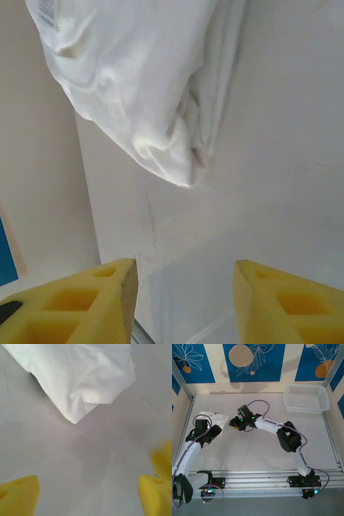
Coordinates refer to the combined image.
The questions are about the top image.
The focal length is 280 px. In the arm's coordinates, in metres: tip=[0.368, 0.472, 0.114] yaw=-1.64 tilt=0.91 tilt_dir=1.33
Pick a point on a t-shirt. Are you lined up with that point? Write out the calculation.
T-shirt: pixel (143, 86)
Spot straight below the gripper: (318, 203)
Gap right in the image: about -0.082 m
Gap up in the image: about 0.056 m
Image right, in the arm's axes = (cos(yaw), sin(yaw)) = (cos(-1.64), sin(-1.64)) = (-0.069, -0.998)
Image up, in the arm's axes = (-sin(yaw), cos(yaw)) = (0.998, -0.069)
Move = gap right * image right + gap up * image up = -0.082 * (-0.069, -0.998) + 0.056 * (0.998, -0.069) = (0.062, 0.078) m
Target = tip + move = (0.368, 0.472) + (0.062, 0.078) = (0.430, 0.550) m
Length of the move = sqrt(0.062^2 + 0.078^2) = 0.100 m
Lined up (within 0.02 m)? 0.100 >= 0.02, so no
